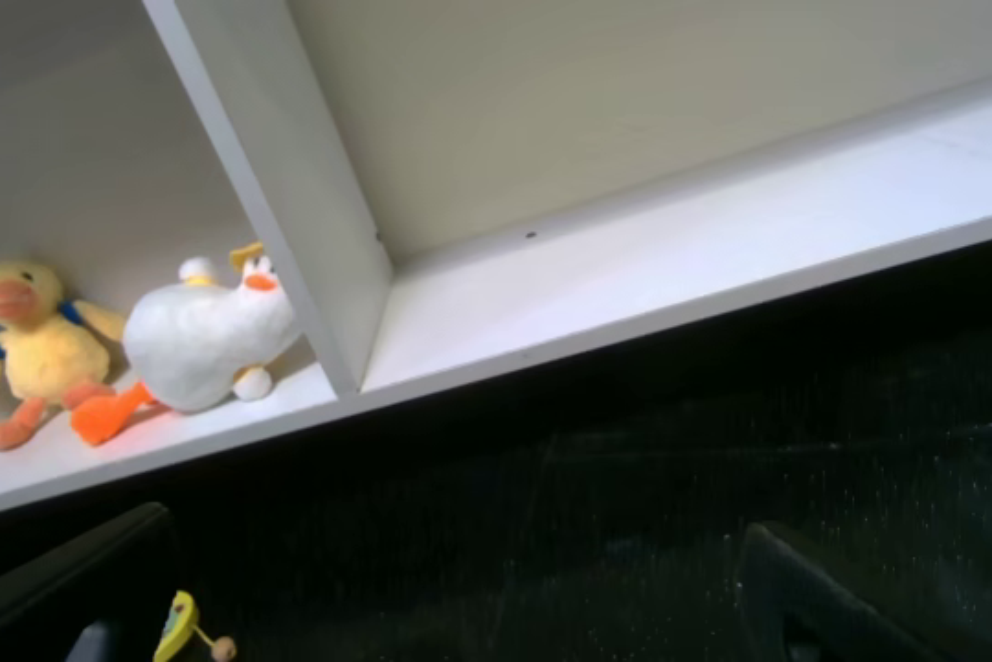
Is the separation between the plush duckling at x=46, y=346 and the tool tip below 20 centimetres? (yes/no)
No
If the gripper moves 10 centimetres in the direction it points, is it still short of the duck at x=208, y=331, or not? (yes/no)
Yes
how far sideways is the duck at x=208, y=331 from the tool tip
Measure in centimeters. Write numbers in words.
Left by fifteen centimetres
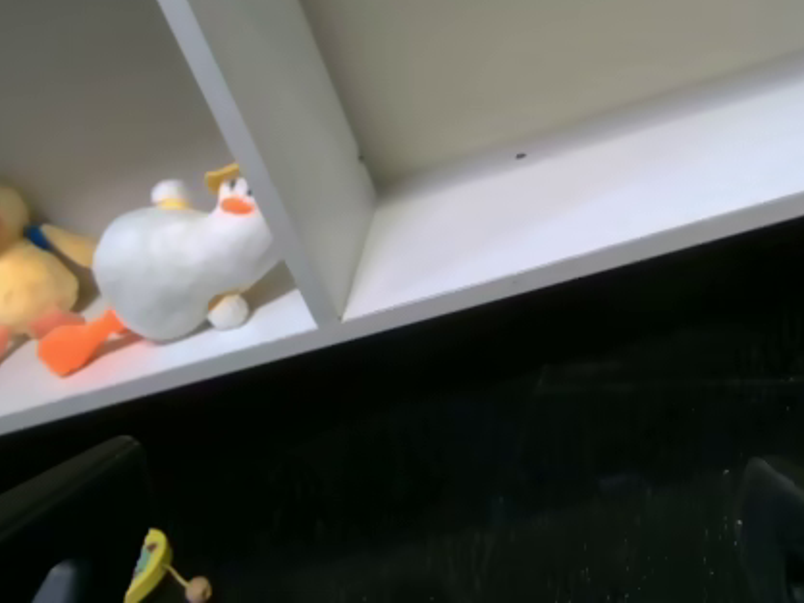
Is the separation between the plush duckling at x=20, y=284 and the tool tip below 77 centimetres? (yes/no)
Yes
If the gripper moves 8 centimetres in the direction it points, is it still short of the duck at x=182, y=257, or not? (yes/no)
Yes
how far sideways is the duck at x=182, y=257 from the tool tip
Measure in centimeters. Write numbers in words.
Left by fifteen centimetres
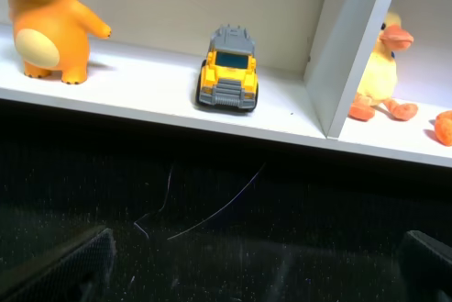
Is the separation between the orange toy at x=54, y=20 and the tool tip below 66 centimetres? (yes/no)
Yes
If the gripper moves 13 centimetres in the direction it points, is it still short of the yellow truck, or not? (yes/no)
Yes
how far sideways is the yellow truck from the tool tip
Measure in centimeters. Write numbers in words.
Left by two centimetres
